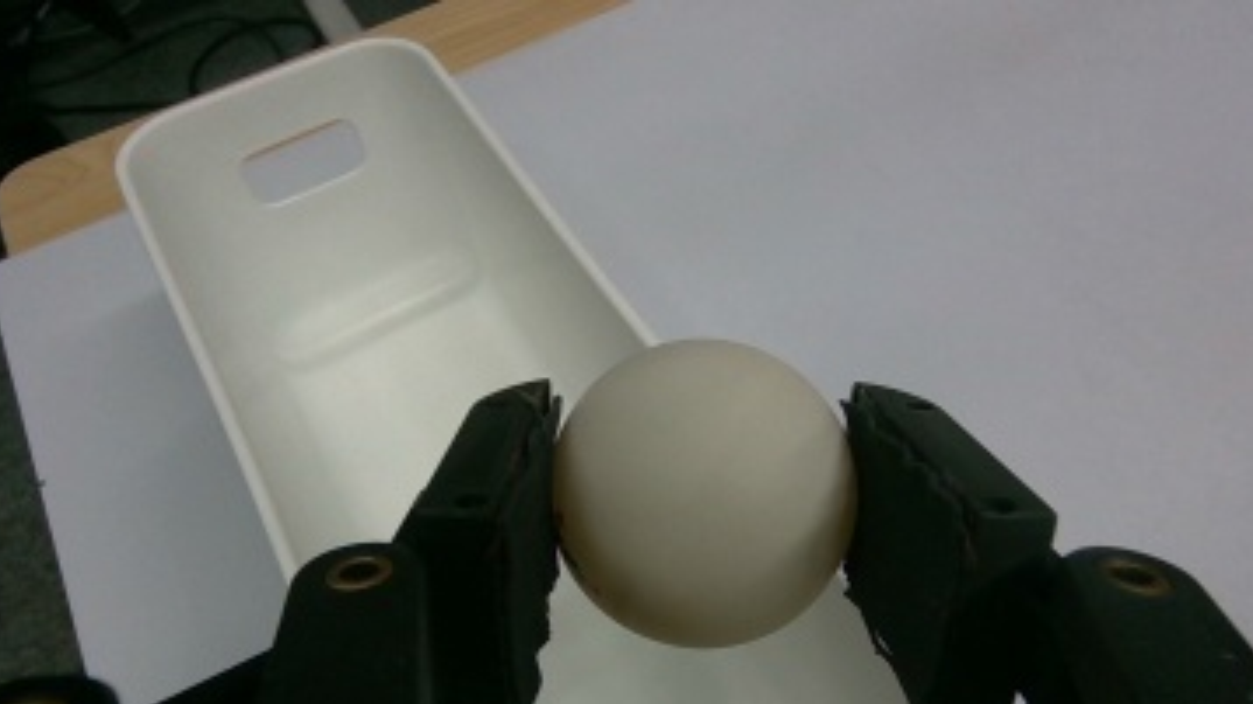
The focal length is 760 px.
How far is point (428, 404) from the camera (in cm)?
28.3
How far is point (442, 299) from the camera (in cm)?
30.7
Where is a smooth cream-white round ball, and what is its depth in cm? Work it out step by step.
Pixel: (687, 562)
Opposite edges: (554, 493), (852, 493)
Size in the image = 852 − 554 = 298 px
Physical size ≈ 3.6 cm
Distance from the camera = focal length × physical size ÷ size in the image = 760 × 3.6 ÷ 298 = 9.2 cm
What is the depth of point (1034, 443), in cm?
26.6
